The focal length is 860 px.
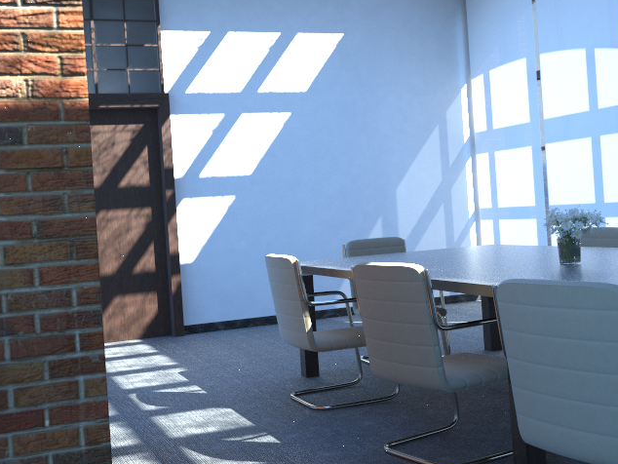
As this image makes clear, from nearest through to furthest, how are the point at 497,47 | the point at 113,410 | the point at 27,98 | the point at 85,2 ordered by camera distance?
the point at 27,98 → the point at 113,410 → the point at 85,2 → the point at 497,47

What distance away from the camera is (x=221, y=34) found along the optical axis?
890 centimetres

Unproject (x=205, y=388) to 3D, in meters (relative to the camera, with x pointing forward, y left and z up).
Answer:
(5.99, 0.72, -1.08)

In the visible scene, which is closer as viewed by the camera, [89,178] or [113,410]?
[89,178]

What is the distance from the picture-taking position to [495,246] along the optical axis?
261 inches

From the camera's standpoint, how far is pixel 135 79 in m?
8.53

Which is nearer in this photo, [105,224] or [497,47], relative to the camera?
[105,224]

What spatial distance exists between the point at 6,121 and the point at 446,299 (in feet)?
26.0

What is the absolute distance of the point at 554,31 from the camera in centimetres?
845

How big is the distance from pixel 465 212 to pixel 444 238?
0.41 m

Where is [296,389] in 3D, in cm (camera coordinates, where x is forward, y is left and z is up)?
(575, 8, -104)

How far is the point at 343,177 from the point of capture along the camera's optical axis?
941 centimetres

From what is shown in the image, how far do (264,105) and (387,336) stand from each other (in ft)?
18.0

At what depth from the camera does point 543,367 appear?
2712 millimetres

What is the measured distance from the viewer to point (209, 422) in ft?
16.4

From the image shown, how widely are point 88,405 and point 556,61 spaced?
23.1ft

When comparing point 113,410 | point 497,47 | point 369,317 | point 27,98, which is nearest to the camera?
point 27,98

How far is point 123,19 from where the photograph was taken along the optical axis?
8470 millimetres

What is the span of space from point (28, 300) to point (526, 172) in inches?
289

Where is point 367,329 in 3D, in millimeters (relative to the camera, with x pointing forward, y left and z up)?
(4116, -280, -465)

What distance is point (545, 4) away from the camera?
28.0 ft

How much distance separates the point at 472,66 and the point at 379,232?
2.20m
